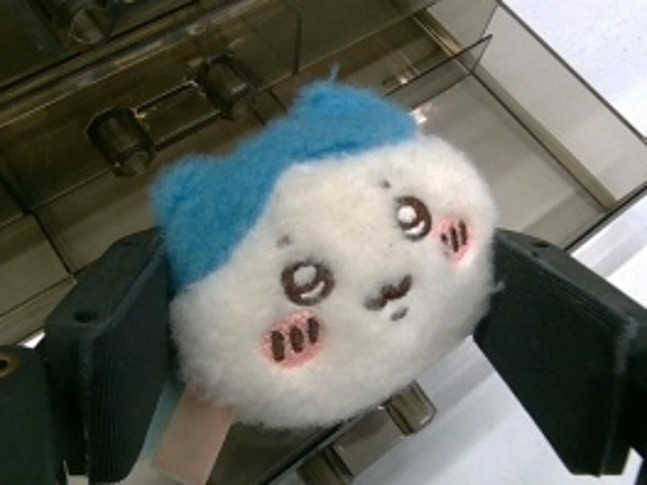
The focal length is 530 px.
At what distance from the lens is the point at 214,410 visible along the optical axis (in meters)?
0.087

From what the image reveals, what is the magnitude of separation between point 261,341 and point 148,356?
0.017 metres

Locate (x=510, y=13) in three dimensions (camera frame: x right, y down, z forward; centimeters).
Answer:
(5.5, -6.7, 16.2)

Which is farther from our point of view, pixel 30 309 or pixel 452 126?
pixel 452 126

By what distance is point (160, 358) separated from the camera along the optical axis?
84 millimetres

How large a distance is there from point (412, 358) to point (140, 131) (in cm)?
6.8

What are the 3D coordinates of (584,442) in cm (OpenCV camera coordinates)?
(3.8, 2.9, 7.9)

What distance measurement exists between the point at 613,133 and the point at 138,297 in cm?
13.9

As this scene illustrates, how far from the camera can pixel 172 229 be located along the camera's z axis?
0.089 metres

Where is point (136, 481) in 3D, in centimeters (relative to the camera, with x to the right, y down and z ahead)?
(-4.6, 5.8, 12.4)

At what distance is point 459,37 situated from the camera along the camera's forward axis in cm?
17.9

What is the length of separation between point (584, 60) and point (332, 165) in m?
0.157

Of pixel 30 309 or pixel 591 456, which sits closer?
pixel 591 456

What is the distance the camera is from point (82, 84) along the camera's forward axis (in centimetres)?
9.3

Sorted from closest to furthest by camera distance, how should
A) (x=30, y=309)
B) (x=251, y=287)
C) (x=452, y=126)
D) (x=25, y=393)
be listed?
(x=25, y=393) < (x=251, y=287) < (x=30, y=309) < (x=452, y=126)

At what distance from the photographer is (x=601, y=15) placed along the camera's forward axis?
0.211 m

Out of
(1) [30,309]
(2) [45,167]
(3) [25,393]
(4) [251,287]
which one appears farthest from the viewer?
(1) [30,309]

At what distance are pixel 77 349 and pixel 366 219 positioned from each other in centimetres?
4.6

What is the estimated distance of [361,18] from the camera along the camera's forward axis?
13.4cm

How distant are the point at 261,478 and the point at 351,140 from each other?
8.4 centimetres

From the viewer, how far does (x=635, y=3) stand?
0.708 feet

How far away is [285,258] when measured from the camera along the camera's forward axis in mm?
82

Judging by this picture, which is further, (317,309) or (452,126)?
(452,126)
